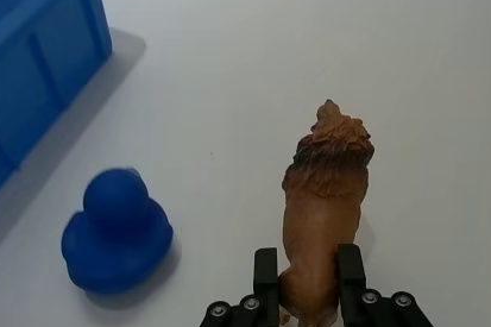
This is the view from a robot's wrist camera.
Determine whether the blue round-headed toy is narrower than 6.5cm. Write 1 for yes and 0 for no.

1

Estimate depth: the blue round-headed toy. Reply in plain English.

The distance between the lens and the blue round-headed toy is 19.2cm.

